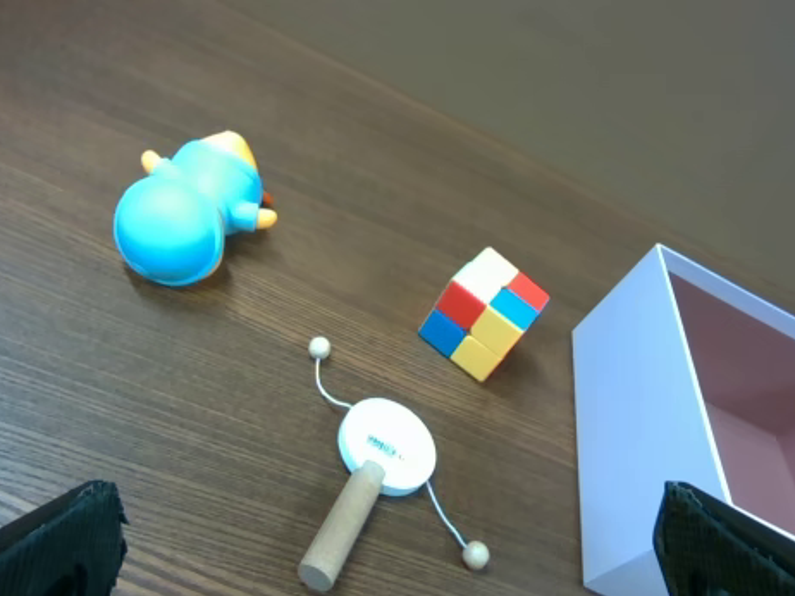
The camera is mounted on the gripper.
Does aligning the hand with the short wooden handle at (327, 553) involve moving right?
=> no
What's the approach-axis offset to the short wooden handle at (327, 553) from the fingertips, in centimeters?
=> 8.0 cm
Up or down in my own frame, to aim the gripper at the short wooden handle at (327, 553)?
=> down
